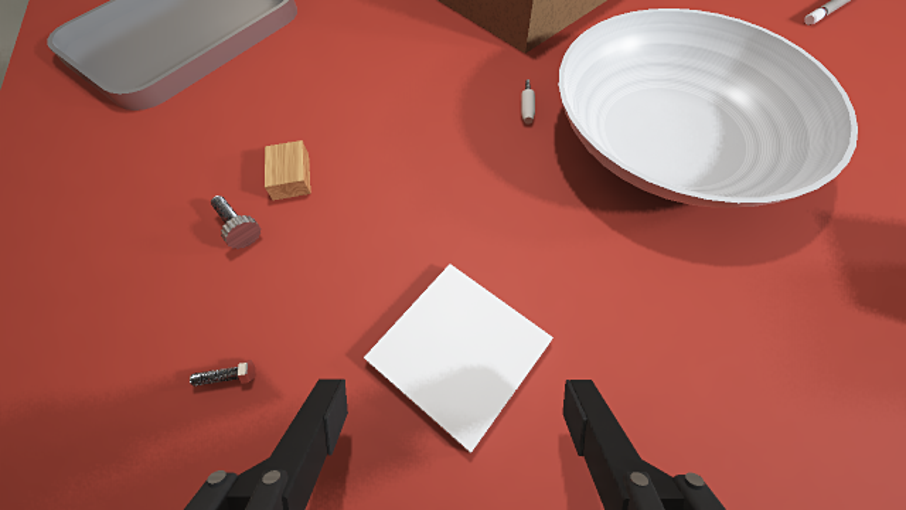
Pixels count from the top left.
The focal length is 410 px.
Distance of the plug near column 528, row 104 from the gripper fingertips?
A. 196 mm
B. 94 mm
A.
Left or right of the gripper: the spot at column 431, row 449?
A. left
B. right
A.
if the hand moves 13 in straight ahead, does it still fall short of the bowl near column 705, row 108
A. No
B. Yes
A.
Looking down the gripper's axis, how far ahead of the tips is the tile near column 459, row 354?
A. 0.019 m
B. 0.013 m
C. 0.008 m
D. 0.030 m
D.
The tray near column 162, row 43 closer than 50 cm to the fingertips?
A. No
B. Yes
B.
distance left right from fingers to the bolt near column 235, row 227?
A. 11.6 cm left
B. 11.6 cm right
A.
